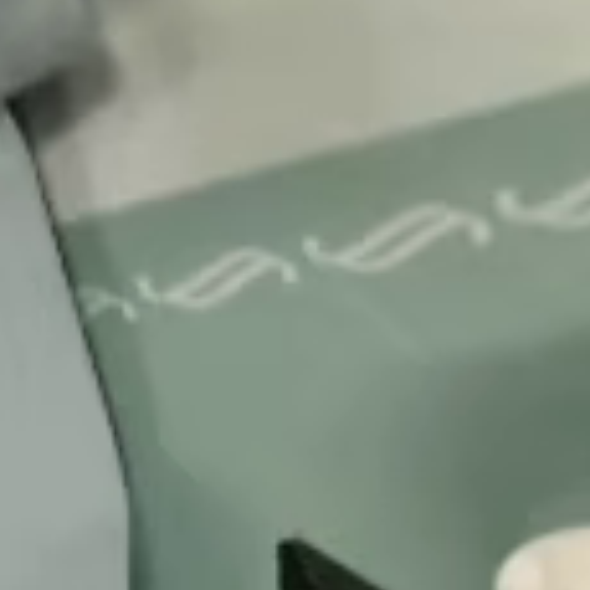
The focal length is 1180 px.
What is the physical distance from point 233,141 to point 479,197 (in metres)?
0.049

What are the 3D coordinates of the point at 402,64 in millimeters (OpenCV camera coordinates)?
(19, -42, 224)

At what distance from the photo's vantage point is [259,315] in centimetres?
24.3

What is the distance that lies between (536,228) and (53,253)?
10.0cm

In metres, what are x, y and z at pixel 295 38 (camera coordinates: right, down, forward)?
(0.000, -0.049, 0.228)

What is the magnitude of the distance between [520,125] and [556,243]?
0.022 meters

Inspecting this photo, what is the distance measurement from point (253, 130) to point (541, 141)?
0.054 m

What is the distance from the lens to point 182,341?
9.83 inches

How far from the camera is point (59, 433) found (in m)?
0.264

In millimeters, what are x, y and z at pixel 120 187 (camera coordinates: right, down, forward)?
(-37, -23, 246)

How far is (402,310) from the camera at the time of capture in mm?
233

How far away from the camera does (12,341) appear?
262 millimetres

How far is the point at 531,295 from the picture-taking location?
22.5cm

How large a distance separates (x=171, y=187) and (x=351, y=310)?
45 millimetres

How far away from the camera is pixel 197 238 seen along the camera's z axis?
0.244 m

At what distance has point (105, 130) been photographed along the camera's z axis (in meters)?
0.245

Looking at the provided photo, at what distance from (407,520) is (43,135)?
111 mm

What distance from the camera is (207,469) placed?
0.255 meters
